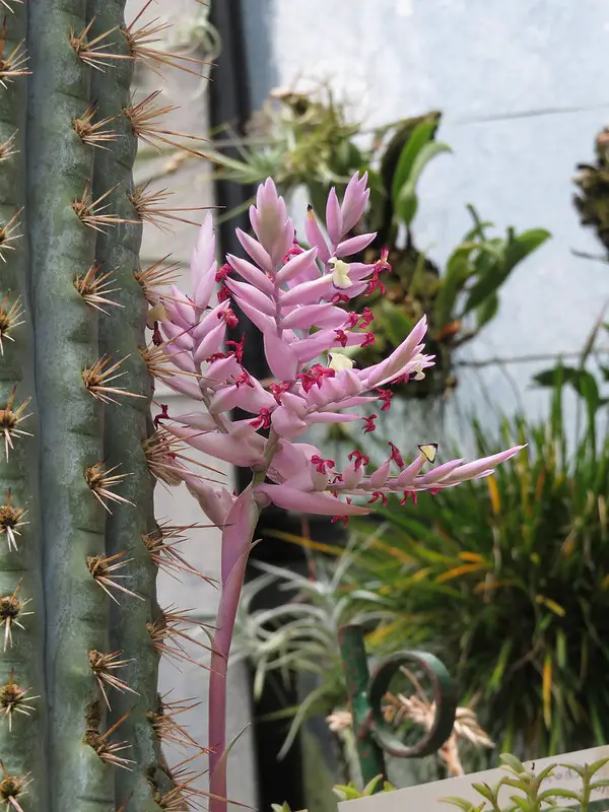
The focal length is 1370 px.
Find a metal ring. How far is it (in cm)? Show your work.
Location: (438, 698)
Edges: (412, 757), (414, 652)
Size in the image = sqrt((414 - 412)**2 + (757 - 652)**2) = 105 px
Actual size ~ 5.1 cm
Distance = focal length * actual size / size in the image = 1370 * 5.1 / 105 = 66.5 cm
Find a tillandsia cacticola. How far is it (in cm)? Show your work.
Location: (290, 398)
Edges: (224, 809), (331, 190)
Size in the image = sqrt((331 - 224)**2 + (809 - 190)**2) = 628 px
Actual size ~ 25.4 cm
Distance = focal length * actual size / size in the image = 1370 * 25.4 / 628 = 55.4 cm
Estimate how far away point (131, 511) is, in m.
0.55
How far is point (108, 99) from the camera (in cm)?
57.4
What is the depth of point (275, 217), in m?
0.51
